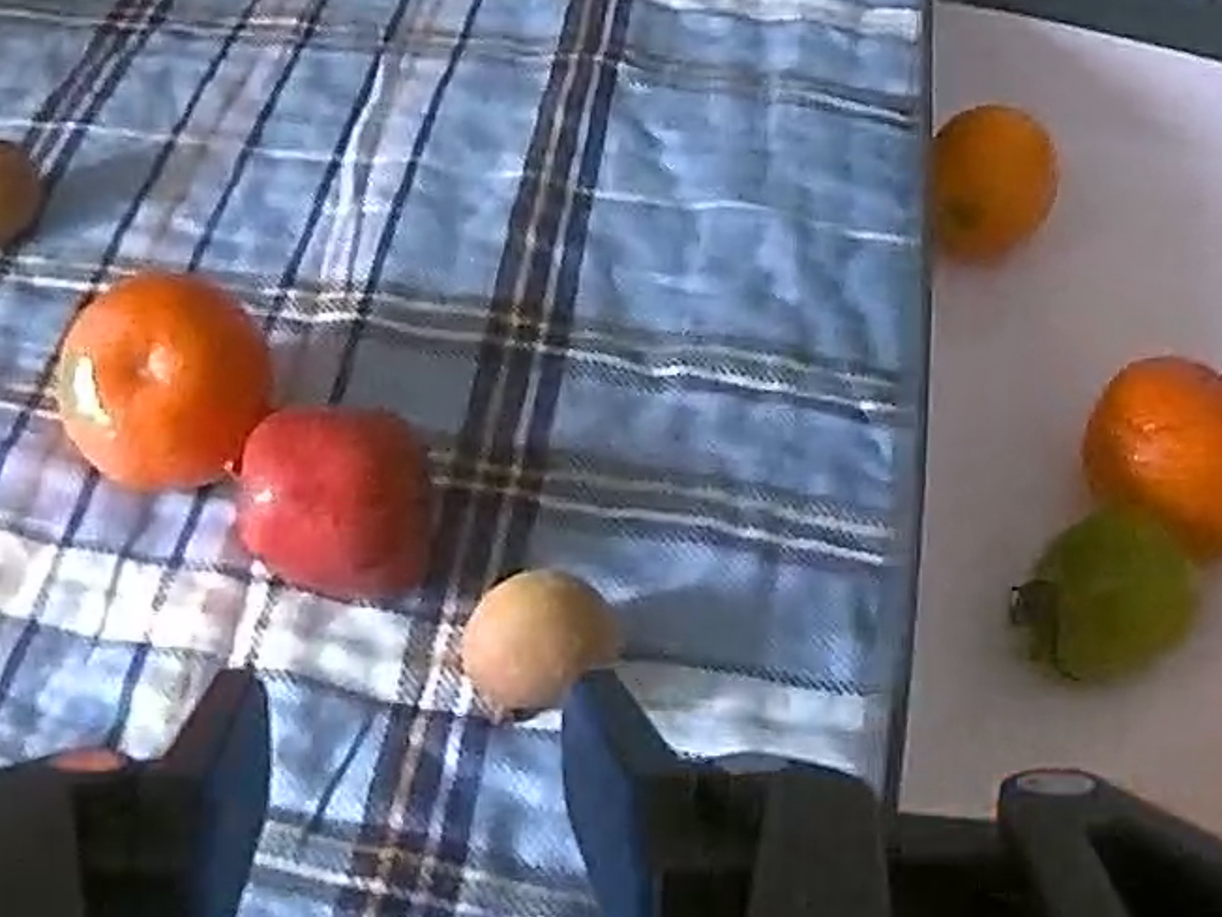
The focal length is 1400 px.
### After a horizontal flip of the image, would the pale round fruit @ (540, 629) sit on the right side of the red fruit @ (332, 492)?
no

### When the red fruit @ (332, 492) is spotted before the pale round fruit @ (540, 629) during a straight side-to-side glance across the photo, toward which side, left or right, is the glance moving?
right

